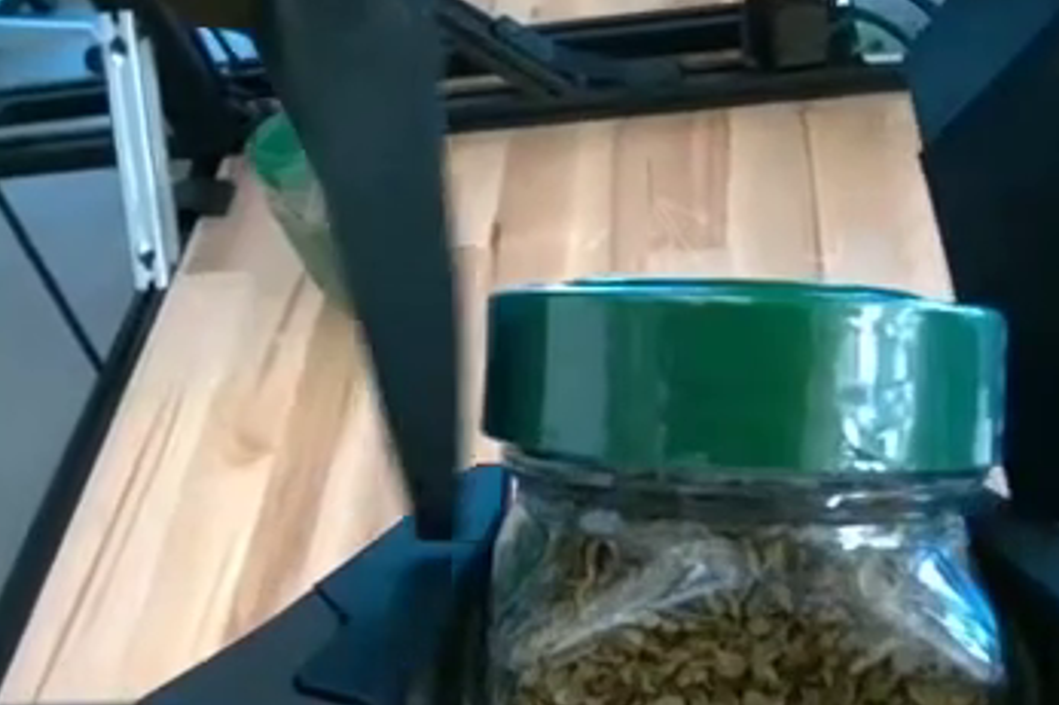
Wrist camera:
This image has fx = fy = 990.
how wide the green lid @ 654,373 is in cm? Tell me briefly.

1.3 cm wide.

Give me the longest visible dimension of the green lid @ 654,373. I need it in cm. Tell me briefly.

4.2 cm, roughly.

